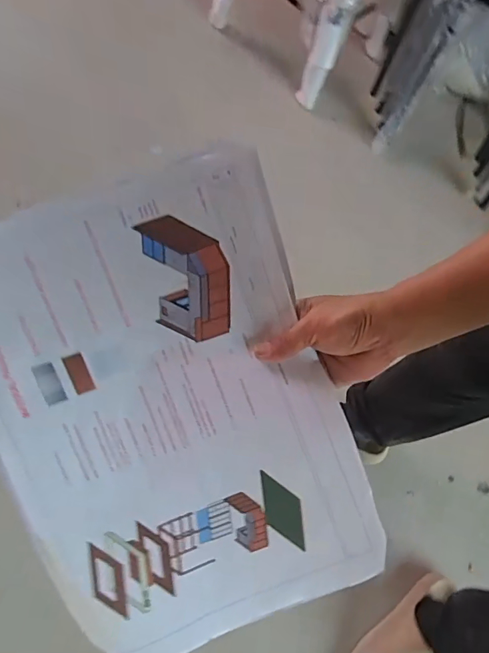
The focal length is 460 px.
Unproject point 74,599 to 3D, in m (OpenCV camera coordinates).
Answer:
(-0.155, 0.253, 0.390)

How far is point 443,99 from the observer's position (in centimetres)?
169.2

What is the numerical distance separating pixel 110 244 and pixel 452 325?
0.310 m

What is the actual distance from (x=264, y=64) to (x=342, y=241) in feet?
1.953

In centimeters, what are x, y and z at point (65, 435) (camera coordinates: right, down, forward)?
(-16.2, 10.5, 41.5)

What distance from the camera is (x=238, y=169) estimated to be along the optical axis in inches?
16.94

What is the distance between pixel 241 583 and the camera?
40.2cm

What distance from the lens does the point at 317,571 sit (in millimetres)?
403

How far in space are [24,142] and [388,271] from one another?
1.111 meters

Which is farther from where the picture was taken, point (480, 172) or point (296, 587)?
point (480, 172)

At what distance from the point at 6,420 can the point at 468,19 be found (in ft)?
4.458

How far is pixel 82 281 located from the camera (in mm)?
429

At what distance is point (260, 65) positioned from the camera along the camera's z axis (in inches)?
63.00

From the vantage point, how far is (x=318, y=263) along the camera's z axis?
5.172 feet

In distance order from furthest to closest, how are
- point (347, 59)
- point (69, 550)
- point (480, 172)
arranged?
point (347, 59) → point (480, 172) → point (69, 550)

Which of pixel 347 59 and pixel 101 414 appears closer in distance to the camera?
pixel 101 414

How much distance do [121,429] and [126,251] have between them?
162 mm

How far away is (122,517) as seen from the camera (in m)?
0.410

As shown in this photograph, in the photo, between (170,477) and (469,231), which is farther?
(469,231)

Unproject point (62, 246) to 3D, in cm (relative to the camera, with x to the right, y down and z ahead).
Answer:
(-15.6, -6.2, 42.4)

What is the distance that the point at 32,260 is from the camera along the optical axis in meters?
0.421

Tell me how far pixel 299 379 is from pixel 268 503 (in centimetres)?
12.1

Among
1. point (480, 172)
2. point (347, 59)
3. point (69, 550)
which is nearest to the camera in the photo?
point (69, 550)
